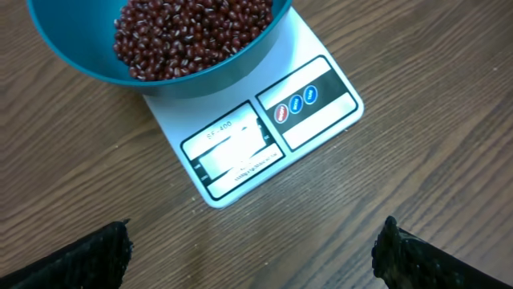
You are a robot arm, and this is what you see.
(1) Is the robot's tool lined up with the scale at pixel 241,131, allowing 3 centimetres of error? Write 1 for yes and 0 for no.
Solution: 1
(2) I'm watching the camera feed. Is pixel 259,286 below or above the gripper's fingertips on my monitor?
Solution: below
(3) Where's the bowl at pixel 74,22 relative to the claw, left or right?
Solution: left
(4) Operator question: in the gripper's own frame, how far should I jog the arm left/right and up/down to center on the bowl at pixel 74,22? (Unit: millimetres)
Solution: 125 left; 70 up
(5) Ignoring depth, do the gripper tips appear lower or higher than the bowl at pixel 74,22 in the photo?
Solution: lower
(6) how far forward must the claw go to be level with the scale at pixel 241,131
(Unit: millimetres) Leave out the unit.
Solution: 124
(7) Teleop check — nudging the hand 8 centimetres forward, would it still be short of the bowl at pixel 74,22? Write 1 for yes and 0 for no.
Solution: 1
